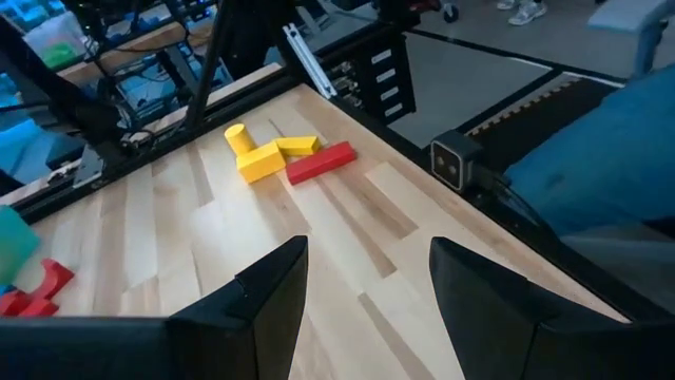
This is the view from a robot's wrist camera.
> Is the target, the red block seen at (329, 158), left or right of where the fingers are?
left
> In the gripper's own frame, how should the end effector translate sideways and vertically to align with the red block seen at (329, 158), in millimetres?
25 left; 52 down
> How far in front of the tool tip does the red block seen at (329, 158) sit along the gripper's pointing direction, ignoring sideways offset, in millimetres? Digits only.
326
